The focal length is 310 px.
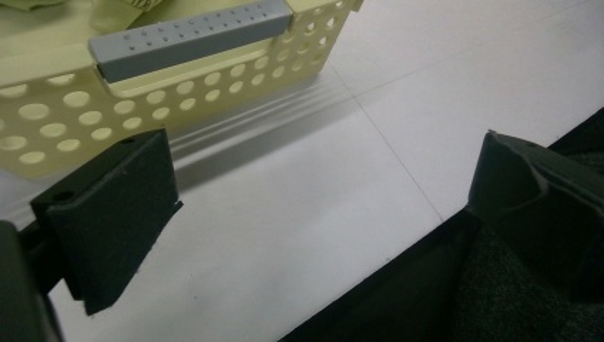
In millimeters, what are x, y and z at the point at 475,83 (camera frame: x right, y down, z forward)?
(149, -74, 261)

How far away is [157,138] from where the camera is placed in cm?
8.0

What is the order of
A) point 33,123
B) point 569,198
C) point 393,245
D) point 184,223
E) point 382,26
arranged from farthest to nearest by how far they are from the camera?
point 382,26, point 393,245, point 184,223, point 33,123, point 569,198

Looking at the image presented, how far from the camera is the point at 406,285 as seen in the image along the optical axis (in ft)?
0.634

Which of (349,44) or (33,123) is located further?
(349,44)

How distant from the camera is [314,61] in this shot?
0.207 meters

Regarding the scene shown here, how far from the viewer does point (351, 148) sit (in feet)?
0.675

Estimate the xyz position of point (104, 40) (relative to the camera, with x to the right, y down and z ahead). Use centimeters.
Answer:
(-6.6, -4.3, 10.2)

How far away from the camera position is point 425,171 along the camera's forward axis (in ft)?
0.697

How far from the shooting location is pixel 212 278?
0.513 ft

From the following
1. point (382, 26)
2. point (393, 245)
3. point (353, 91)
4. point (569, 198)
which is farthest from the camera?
point (382, 26)

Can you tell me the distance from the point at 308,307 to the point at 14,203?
15.4 centimetres

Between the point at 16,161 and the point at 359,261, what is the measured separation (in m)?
0.175

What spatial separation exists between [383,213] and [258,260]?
0.271 ft

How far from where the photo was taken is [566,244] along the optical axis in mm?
62

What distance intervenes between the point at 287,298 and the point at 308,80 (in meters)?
0.145

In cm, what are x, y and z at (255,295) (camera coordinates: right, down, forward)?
(-2.3, 6.4, 15.8)

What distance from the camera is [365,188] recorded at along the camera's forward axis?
0.197m

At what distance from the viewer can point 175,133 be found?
0.182 metres

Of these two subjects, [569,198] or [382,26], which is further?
[382,26]

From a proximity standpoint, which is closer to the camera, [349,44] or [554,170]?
[554,170]

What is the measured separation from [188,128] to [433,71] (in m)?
0.199

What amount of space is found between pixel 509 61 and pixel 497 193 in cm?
27.1
